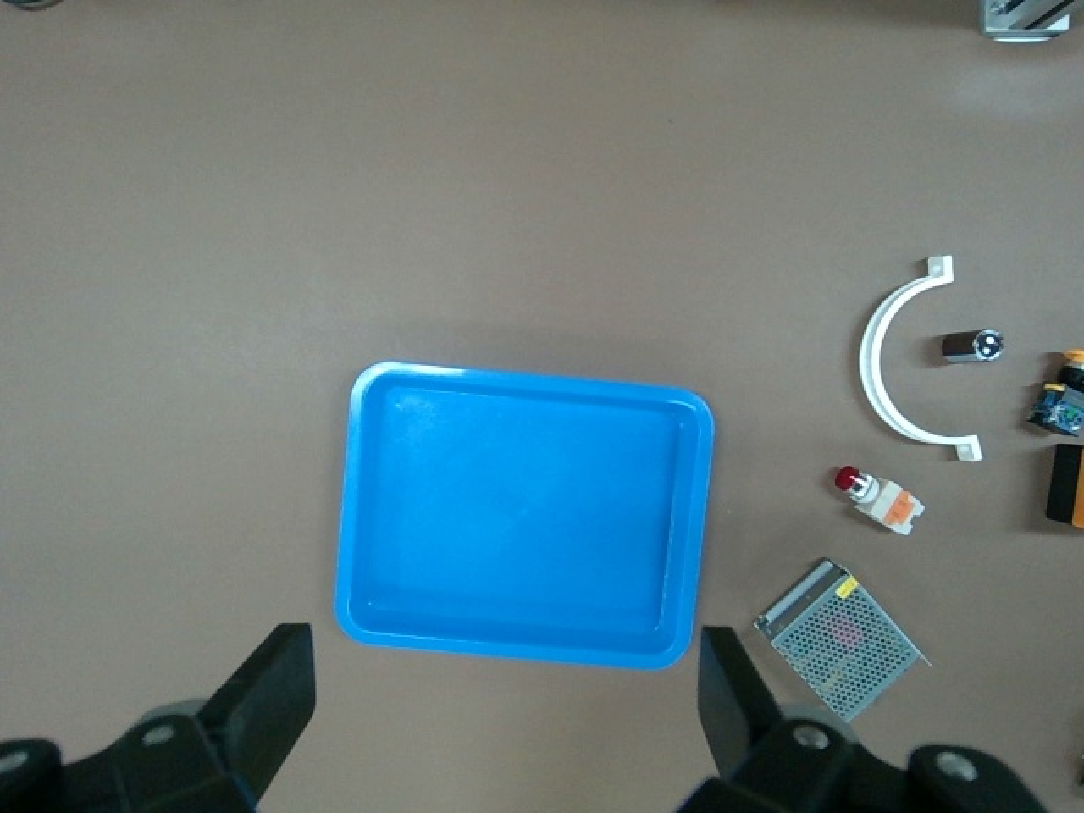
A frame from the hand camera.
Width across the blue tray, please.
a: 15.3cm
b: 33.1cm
b

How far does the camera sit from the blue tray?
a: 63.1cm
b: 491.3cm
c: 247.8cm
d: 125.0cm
a

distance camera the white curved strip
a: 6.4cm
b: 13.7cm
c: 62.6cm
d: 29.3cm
c

